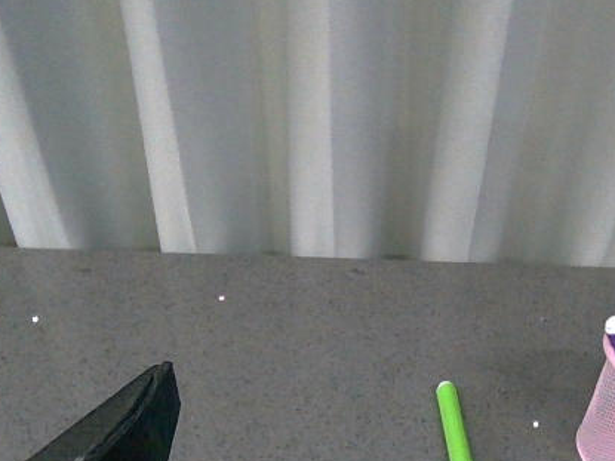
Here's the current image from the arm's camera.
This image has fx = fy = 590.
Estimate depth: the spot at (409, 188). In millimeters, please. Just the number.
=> 643
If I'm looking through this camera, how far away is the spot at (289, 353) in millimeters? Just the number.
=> 511
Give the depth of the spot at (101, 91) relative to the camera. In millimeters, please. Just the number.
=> 622
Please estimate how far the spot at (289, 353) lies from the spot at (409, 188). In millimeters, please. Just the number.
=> 238
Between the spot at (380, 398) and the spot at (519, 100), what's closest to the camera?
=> spot at (380, 398)
